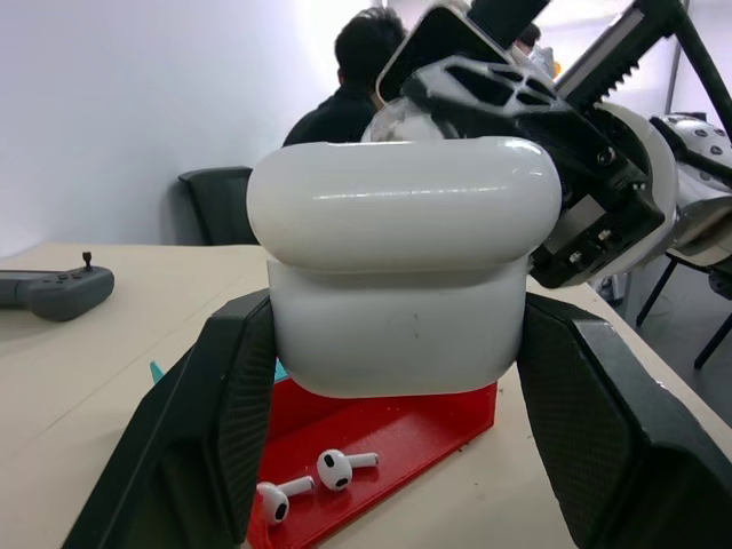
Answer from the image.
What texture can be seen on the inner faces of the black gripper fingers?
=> Fine ridges
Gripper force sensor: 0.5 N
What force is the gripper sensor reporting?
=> The gripper sensor is reporting a force of 0.5 N.
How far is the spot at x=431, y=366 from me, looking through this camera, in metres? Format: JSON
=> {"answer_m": 0.085}
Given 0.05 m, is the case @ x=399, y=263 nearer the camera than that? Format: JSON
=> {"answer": false}
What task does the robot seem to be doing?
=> It seems to be picking up or placing a glossy white object above a tabletop.
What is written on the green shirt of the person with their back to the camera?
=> The person's top is black, not green
